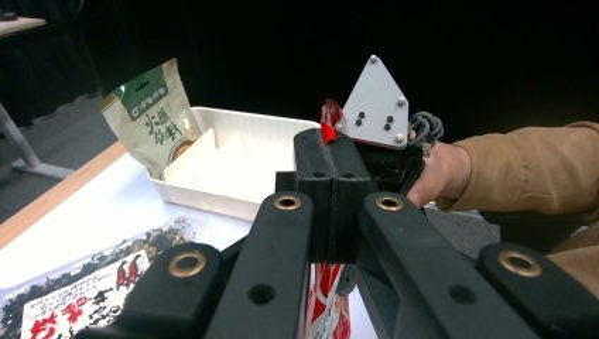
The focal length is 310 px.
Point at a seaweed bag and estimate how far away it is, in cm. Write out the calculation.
Position in the image: (146, 109)
Edge pixels: (134, 78), (177, 154)
Apparent span = √((177 - 134)² + (154 - 78)²) = 87 px
True span ≈ 12.0 cm
Depth = focal length × true span / apparent span = 310 × 12.0 / 87 = 42.8 cm
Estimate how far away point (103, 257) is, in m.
0.360
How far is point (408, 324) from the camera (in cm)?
5.6
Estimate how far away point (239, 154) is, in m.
0.506
